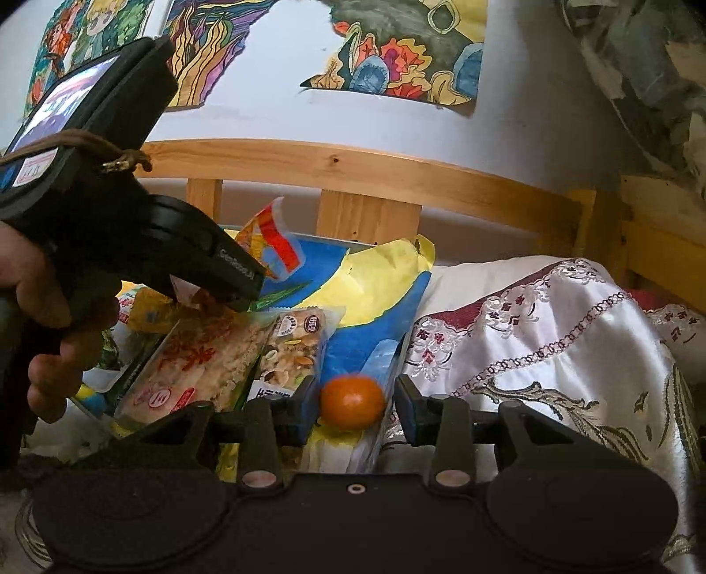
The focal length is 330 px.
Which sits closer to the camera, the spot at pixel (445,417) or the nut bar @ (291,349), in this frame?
The spot at pixel (445,417), it seems.

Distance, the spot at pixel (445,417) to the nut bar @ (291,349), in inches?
Somewhere around 5.1 in.

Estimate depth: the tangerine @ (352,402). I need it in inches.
5.3 in, roughly.

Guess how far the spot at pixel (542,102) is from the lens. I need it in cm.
That's 34.3 cm.

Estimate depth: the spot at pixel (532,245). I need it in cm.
It's roughly 36.4 cm from the lens.

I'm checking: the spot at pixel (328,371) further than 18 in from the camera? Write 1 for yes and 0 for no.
0

